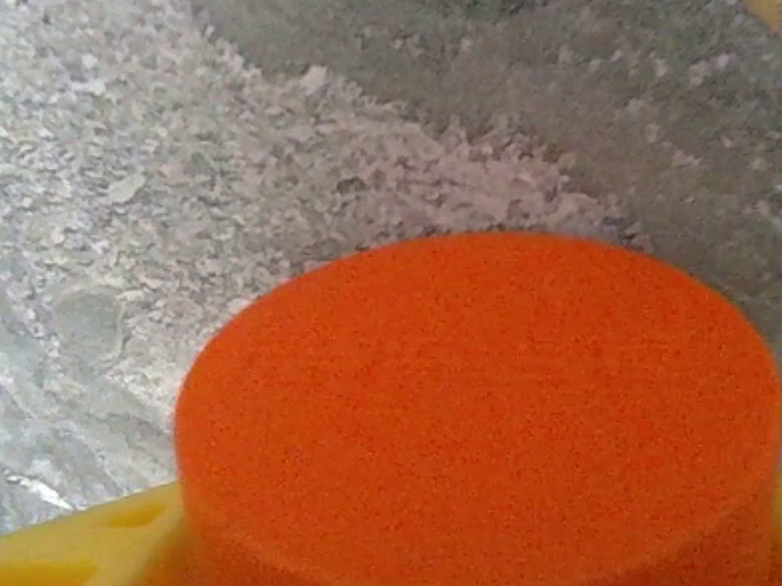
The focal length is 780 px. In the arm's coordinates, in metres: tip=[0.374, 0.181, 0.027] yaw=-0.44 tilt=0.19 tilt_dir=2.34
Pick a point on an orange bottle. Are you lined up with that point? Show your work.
Orange bottle: at (483, 415)
Spot straight below the gripper: (489, 443)
Gap right in the image ≈ 0.004 m
Gap up in the image ≈ 0.025 m
Image right, in the arm's axes = (cos(yaw), sin(yaw)) = (cos(-0.44), sin(-0.44)) = (0.905, -0.426)
Image up, in the arm's axes = (-sin(yaw), cos(yaw)) = (0.426, 0.905)
Move = gap right × image right + gap up × image up = 0.004 × (0.905, -0.426) + 0.025 × (0.426, 0.905) = (0.014, 0.021) m
Goal = tip + move = (0.374, 0.181) + (0.014, 0.021) = (0.388, 0.202) m
Length of the move = √(0.014² + 0.021²) = 0.025 m
Lined up (within 0.02 m)? 0.025 ≥ 0.02, so no
